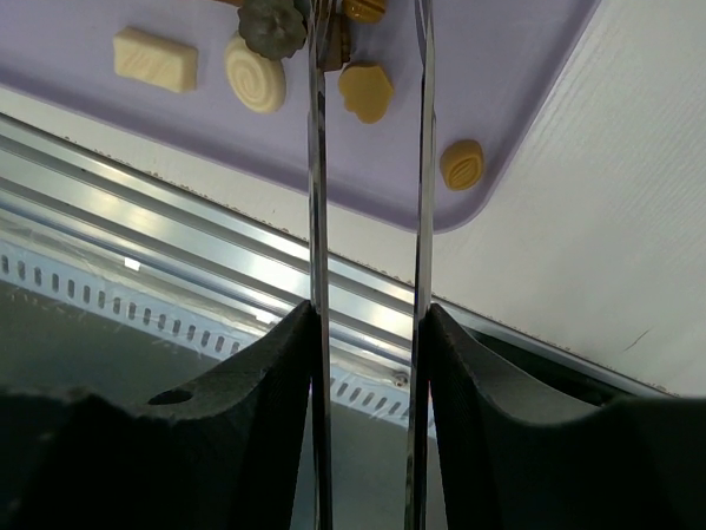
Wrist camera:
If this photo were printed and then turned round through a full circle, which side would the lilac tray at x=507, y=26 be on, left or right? Right
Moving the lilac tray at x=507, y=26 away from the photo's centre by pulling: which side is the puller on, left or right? Right
